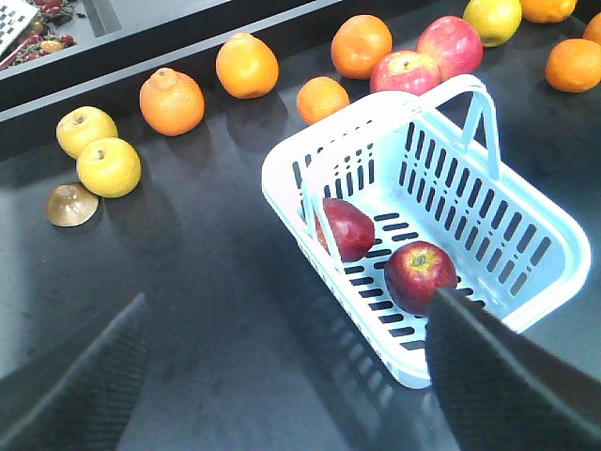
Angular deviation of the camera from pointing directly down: 33°
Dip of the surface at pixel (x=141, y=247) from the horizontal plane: 0°
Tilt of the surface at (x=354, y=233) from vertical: 41°
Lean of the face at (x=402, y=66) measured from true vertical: 80°
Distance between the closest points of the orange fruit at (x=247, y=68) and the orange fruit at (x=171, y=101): 3 centimetres
